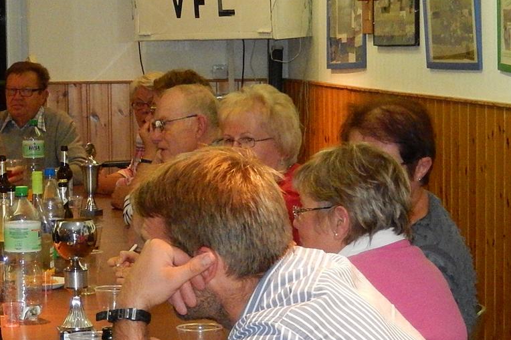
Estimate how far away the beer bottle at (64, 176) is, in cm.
932.0
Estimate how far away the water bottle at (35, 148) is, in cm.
935.9
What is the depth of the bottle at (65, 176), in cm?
932.0
